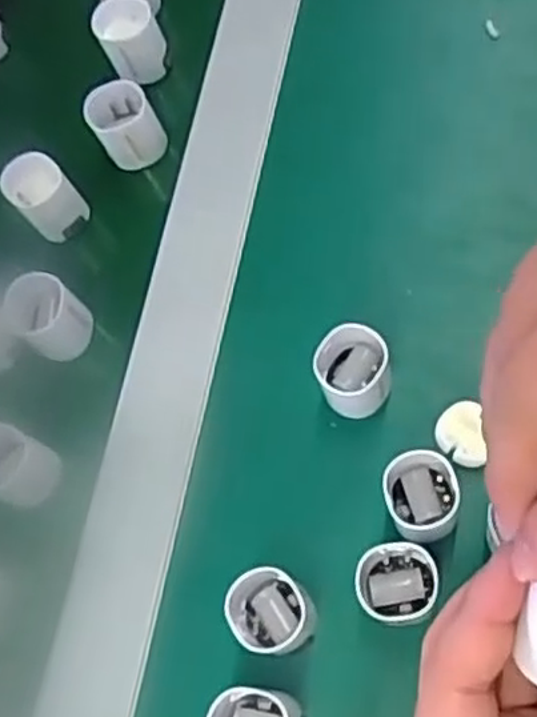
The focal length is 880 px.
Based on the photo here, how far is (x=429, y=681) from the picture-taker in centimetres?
22.6

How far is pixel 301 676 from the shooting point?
349mm

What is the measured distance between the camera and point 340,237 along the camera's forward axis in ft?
1.371

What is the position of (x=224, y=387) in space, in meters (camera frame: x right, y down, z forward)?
(-0.019, 0.013, 0.404)

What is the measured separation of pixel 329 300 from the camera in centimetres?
40.5

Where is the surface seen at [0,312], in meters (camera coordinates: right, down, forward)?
(-0.120, -0.021, 0.412)

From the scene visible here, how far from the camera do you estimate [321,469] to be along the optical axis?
38.0 centimetres

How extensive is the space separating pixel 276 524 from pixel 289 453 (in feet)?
0.104

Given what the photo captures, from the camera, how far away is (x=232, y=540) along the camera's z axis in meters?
0.378

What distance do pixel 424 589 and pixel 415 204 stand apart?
0.603 ft

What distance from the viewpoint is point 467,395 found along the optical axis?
0.372m

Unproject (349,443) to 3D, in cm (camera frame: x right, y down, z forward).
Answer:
(3.6, 3.7, 37.8)

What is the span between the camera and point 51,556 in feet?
3.692

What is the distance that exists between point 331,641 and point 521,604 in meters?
0.144

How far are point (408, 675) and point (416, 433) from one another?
9.8 centimetres

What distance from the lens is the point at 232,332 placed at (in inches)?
16.04
